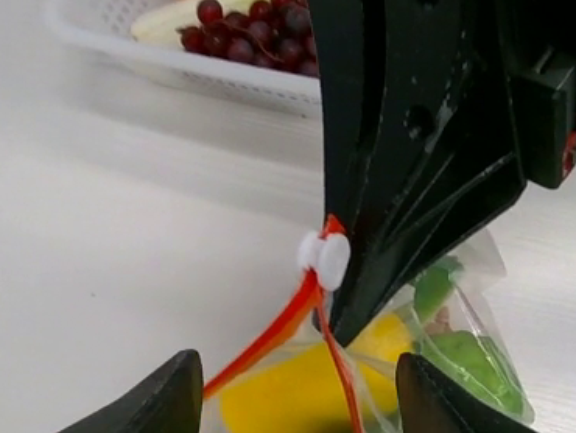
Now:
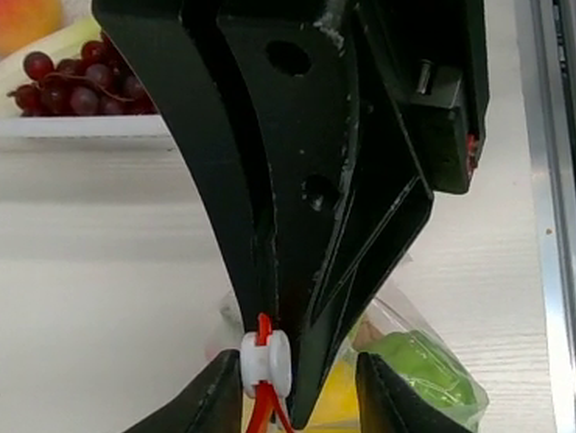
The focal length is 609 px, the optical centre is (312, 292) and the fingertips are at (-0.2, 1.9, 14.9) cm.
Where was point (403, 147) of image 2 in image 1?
[506, 116]
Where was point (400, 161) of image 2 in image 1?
[501, 133]
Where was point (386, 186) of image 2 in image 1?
[483, 153]
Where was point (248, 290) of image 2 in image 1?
[336, 198]
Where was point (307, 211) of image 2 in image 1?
[404, 137]
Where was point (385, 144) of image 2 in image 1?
[491, 109]
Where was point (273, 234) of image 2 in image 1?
[370, 153]
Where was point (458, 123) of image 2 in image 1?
[561, 108]
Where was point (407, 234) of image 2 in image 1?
[490, 209]
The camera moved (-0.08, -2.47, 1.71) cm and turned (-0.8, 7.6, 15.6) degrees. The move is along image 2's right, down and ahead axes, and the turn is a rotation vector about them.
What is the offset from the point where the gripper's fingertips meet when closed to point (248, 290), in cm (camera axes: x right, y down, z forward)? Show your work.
In image 1: (336, 198)
Lens distortion: small
Without the rotation = (336, 198) rotated by (0.8, -7.6, -15.6) degrees = (228, 197)
Shift in y = 197 - 290 = -93 px
Pixels from centre = 197 - 292 = -95 px
Depth = (focal length * move down - pixels from centre * move ahead) / shift = (609 * (-2.47) - (-95) * 1.71) / (-93) = (-1504.23 - (-162.45)) / (-93) = -1341.78 / (-93) = 14.4 cm
Right of the camera = (x - centre x) * depth / focal length = (248 - 312) * 14.4 / 609 = -1.5 cm
Down from the camera = (y - centre y) * depth / focal length = (290 - 292) * 14.4 / 609 = 0.0 cm
Offset = (right, down, depth) - fingertips = (-1.5, 0.0, 14.4) - (-0.2, 1.9, 14.9) = (-1.3, -1.9, -0.5) cm
Would the fingertips close on that exact spot? maybe
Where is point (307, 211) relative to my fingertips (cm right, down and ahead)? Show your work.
In image 1: (404, 137)
Lens distortion: small
Without the rotation = (404, 137) rotated by (0.8, -7.6, -15.6) degrees = (278, 121)
Shift in y = 121 - 211 = -90 px
Pixels from centre = 121 - 292 = -171 px
Depth = (focal length * move down - pixels from centre * move ahead) / shift = (609 * (-2.47) - (-171) * 1.71) / (-90) = (-1504.23 - (-292.41)) / (-90) = -1211.82 / (-90) = 13.5 cm
Right of the camera = (x - centre x) * depth / focal length = (307 - 312) * 13.5 / 609 = -0.1 cm
Down from the camera = (y - centre y) * depth / focal length = (211 - 292) * 13.5 / 609 = -1.8 cm
Offset = (right, down, depth) - fingertips = (-0.1, -1.8, 13.5) - (-0.2, 1.9, 14.9) = (0.1, -3.7, -1.4) cm
Would the fingertips close on that exact spot? no
